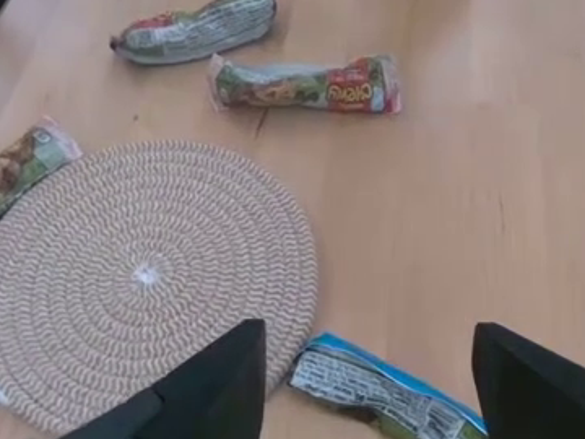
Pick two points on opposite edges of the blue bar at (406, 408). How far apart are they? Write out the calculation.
Real size ~ 3.3 cm
Edge pixels: (393, 436), (421, 379)
Size in the image = sqrt((421 - 393)**2 + (436 - 379)**2) = 64 px
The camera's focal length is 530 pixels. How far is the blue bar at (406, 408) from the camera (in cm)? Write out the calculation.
Depth = focal length * real size / size in the image = 530 * 3.3 / 64 = 27.3 cm
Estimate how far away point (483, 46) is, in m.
0.402
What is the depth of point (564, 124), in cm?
36.7
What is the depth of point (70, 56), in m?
0.398
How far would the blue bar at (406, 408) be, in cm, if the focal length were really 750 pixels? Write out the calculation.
Depth = focal length * real size / size in the image = 750 * 3.3 / 64 = 38.7 cm
